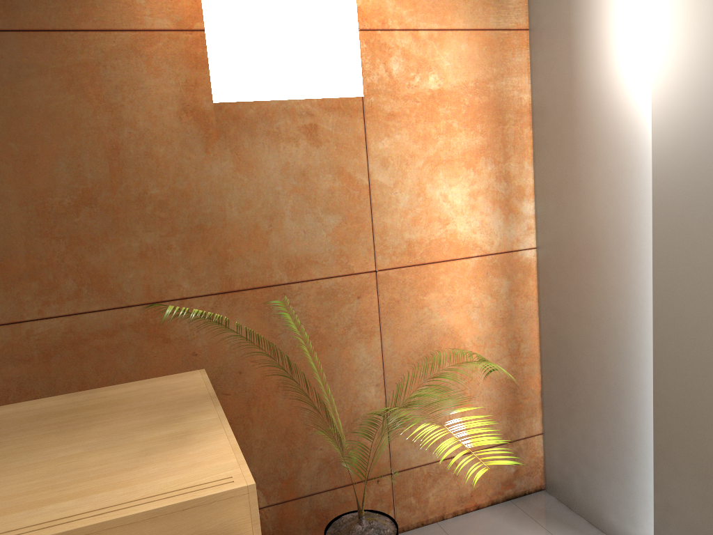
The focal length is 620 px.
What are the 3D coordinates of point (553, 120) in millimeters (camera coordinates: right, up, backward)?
(843, 629, -2636)

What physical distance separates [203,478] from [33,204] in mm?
1204

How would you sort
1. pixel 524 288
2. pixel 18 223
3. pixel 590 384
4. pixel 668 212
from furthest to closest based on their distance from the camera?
pixel 524 288, pixel 590 384, pixel 18 223, pixel 668 212

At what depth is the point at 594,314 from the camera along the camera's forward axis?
2558 millimetres

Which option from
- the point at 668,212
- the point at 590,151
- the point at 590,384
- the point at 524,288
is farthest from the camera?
the point at 524,288

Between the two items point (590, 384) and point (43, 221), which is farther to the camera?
point (590, 384)

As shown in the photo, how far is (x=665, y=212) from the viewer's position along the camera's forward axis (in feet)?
6.55

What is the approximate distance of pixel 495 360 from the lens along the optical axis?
2.87 meters

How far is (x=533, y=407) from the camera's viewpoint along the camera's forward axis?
117 inches

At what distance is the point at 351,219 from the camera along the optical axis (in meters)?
2.54

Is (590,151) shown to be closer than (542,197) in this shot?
Yes

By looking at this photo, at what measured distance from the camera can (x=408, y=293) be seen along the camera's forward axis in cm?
267

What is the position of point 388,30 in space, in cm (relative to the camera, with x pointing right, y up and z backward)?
(13, 96, -249)

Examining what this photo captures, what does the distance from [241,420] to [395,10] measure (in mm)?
1765

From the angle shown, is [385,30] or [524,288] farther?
[524,288]

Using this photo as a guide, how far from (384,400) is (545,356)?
82cm

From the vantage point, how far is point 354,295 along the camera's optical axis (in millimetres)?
2581

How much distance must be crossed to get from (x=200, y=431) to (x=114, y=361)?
0.66 meters

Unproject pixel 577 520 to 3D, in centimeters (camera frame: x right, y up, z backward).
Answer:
(100, -114, -279)

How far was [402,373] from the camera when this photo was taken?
270 cm

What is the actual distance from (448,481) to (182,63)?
6.95 ft

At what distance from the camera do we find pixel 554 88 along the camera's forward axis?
8.55ft

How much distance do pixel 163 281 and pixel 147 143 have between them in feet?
1.65
